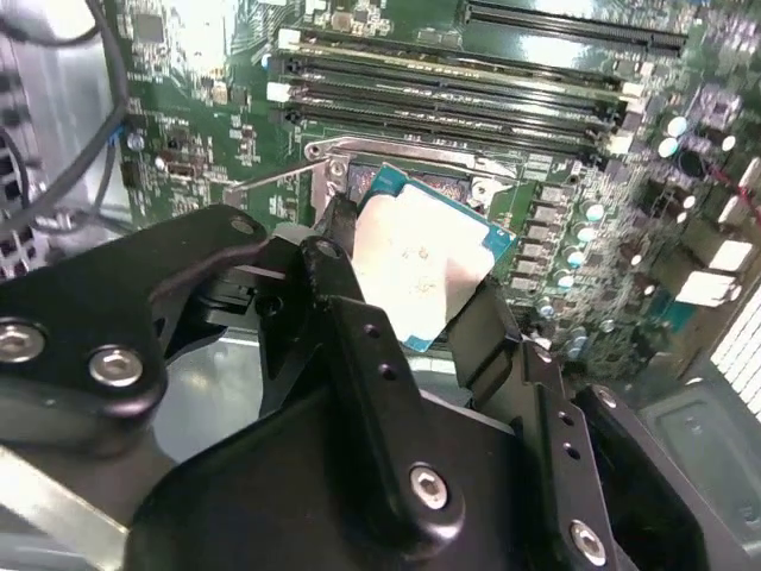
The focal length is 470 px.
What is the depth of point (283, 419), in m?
0.071
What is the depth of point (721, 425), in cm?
21.5
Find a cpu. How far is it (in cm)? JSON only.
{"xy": [422, 268], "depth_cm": 14.4}
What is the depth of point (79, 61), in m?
0.223
